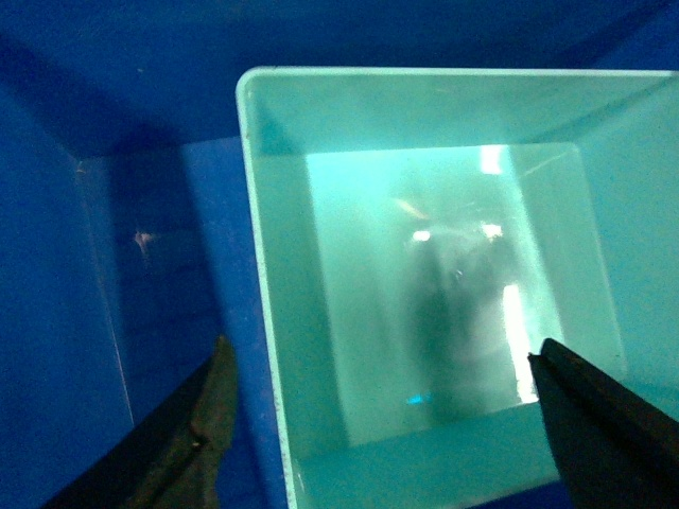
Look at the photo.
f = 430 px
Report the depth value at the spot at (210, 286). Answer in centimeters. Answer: 30.9 centimeters
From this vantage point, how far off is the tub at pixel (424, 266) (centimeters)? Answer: 34.4 centimeters
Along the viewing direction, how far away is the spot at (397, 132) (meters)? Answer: 0.308 meters
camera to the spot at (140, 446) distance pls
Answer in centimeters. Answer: 6.8 centimeters
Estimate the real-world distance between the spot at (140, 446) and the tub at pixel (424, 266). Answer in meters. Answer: 0.293 meters
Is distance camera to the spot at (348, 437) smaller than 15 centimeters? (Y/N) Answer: N
